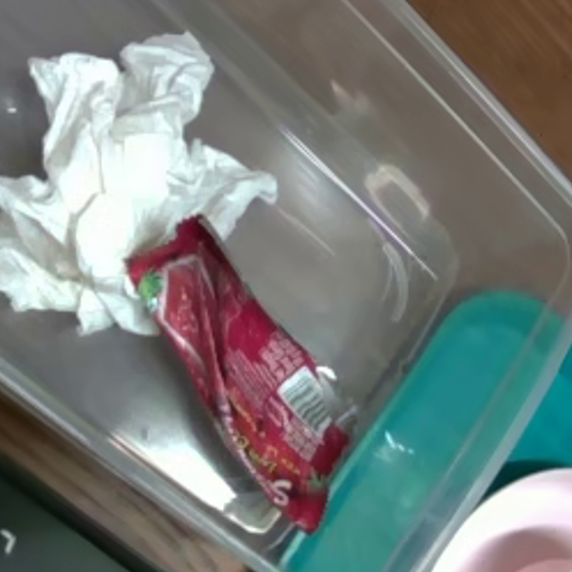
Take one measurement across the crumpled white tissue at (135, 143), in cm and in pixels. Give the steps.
Real size: about 12.5 cm
Edges: (79, 330), (168, 36)
Size in the image = sqrt((168 - 79)^2 + (330 - 36)^2) = 307 px
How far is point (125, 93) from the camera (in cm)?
29.3
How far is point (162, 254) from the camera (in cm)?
27.3
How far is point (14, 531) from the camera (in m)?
0.30
